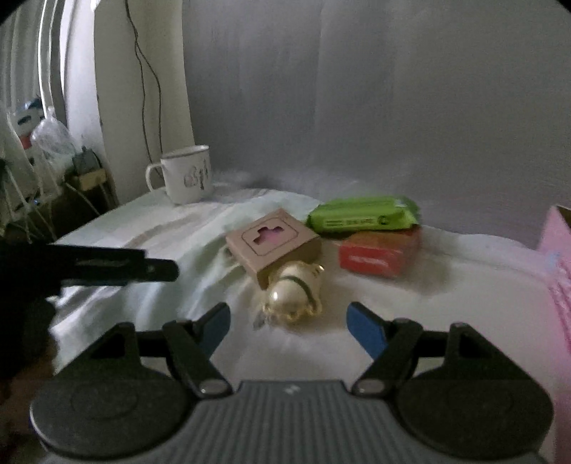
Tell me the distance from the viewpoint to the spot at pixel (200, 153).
Approximately 39.0 centimetres.
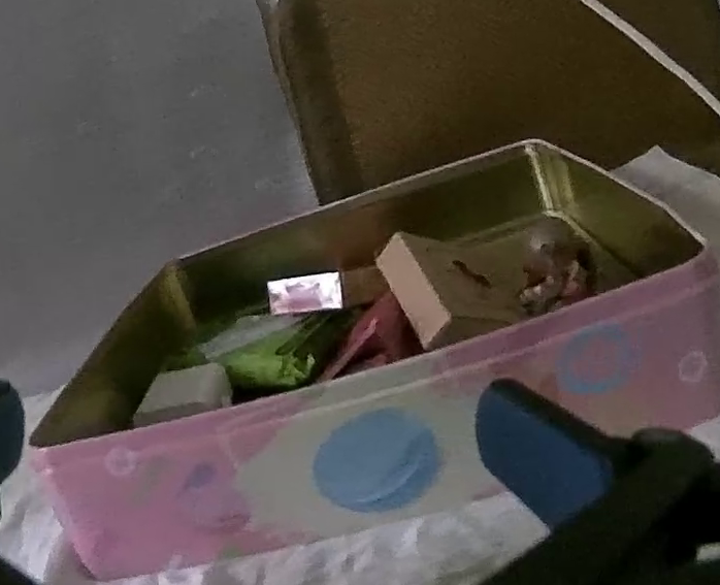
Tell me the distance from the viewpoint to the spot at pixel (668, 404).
Approximately 29.3 centimetres.
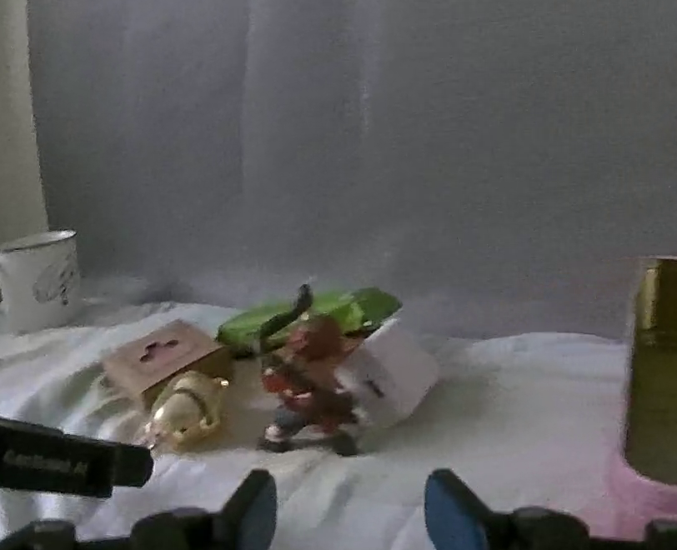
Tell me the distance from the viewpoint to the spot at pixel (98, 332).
Approximately 51.2 centimetres.
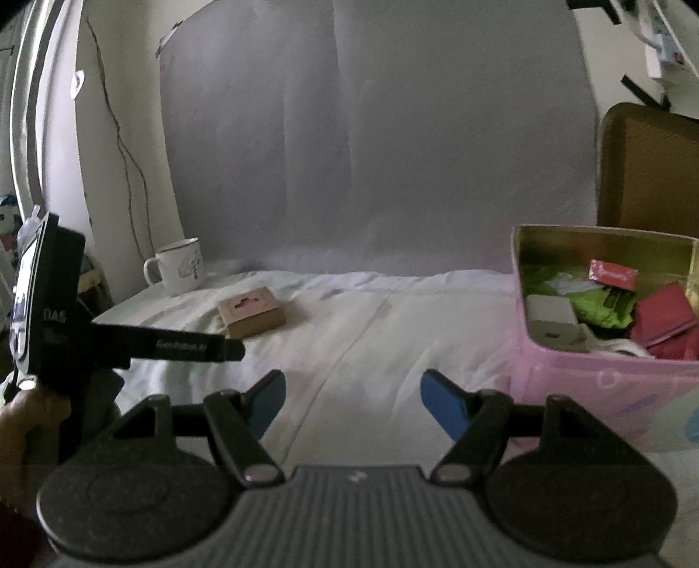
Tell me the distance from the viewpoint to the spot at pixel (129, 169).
Approximately 59.2 centimetres.
